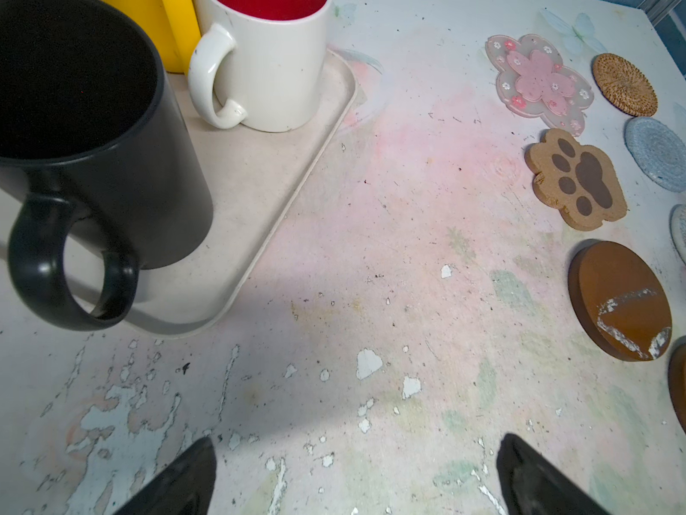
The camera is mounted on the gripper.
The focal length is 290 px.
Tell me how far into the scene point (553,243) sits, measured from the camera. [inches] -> 11
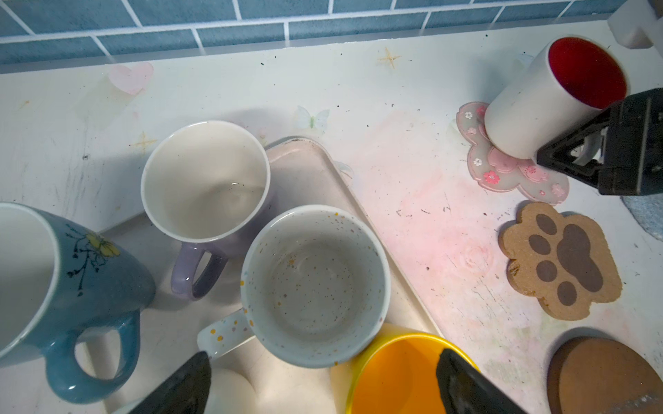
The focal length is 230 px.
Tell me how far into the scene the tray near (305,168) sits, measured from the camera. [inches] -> 10
